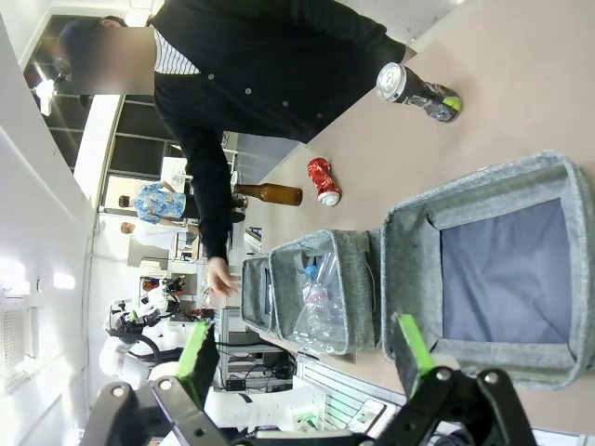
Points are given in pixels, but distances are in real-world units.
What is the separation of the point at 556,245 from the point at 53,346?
14.161 ft

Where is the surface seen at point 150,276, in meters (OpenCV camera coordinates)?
(-2.442, 0.762, 5.147)

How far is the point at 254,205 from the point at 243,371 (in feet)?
7.237

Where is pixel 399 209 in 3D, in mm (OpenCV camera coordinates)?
(140, -29, 448)

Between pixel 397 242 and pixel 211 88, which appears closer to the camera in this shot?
pixel 397 242

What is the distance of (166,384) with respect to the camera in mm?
96

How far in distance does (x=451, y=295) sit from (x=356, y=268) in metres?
0.170

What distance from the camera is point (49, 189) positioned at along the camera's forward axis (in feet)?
9.566

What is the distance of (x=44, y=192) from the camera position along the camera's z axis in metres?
2.799

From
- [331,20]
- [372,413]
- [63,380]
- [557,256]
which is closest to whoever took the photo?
[557,256]

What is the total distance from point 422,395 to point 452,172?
0.439 metres

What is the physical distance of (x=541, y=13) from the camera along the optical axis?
29.3 cm

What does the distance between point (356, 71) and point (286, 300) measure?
1.878 ft

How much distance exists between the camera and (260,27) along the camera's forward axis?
0.594 meters

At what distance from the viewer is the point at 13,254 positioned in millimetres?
2179

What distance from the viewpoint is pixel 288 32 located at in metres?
0.613

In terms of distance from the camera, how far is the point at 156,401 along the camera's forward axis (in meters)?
0.093

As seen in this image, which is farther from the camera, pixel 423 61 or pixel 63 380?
pixel 63 380

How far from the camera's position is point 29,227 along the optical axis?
2.494 metres

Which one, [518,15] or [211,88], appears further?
[211,88]

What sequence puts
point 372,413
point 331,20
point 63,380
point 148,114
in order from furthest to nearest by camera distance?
point 148,114
point 63,380
point 372,413
point 331,20

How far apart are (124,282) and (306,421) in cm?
490.5

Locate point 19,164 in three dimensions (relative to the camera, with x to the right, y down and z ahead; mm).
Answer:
(-2457, -578, 2197)
